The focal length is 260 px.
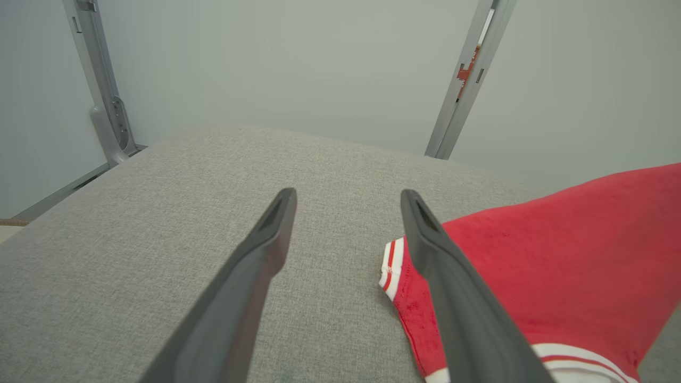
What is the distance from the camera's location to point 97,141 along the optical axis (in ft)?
2.293

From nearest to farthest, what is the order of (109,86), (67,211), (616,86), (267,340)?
1. (267,340)
2. (67,211)
3. (616,86)
4. (109,86)

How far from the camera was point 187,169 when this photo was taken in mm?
318

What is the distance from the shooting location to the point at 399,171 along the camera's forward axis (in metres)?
0.384

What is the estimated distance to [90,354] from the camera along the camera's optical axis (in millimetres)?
153

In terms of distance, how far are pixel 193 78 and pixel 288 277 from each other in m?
0.744

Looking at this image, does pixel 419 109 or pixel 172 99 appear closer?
pixel 419 109

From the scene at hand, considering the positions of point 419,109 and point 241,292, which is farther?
point 419,109

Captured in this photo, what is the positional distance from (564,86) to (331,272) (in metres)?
0.764

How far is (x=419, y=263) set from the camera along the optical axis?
0.084 metres

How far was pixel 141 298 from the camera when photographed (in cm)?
18.4

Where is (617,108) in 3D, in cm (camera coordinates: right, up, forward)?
(71.6, 19.1, 63.1)

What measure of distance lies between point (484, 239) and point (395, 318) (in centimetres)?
9.6

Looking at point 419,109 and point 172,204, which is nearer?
point 172,204

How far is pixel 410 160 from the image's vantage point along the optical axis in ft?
1.413

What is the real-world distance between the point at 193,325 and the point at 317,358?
142 millimetres

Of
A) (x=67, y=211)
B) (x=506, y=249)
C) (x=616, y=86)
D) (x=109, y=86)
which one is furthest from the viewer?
(x=109, y=86)

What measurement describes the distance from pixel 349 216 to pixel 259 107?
0.594 m

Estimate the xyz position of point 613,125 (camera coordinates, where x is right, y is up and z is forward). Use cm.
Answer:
(72.5, 15.3, 65.2)

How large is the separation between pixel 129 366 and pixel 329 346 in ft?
0.409

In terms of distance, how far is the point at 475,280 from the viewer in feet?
0.218

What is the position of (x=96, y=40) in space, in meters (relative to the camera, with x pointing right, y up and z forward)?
(-0.663, 0.390, 0.672)

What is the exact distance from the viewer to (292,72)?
0.693 m
